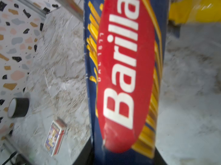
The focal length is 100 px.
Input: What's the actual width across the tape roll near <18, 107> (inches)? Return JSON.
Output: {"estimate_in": 3.8}
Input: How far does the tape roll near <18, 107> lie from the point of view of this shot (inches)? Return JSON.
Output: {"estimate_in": 19.1}
